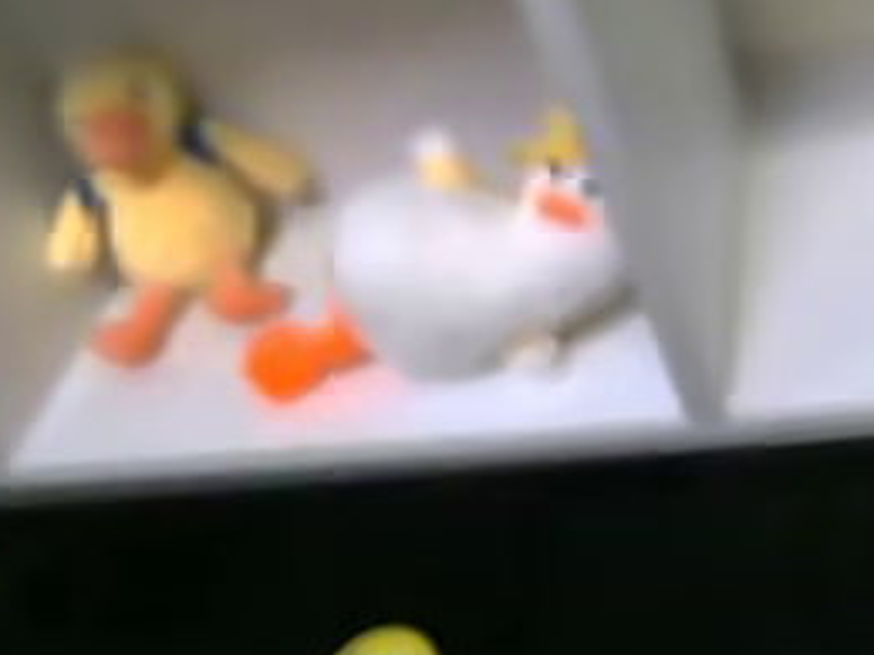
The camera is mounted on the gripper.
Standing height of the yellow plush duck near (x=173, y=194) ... 102 millimeters
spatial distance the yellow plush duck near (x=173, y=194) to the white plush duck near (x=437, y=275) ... 177 millimeters
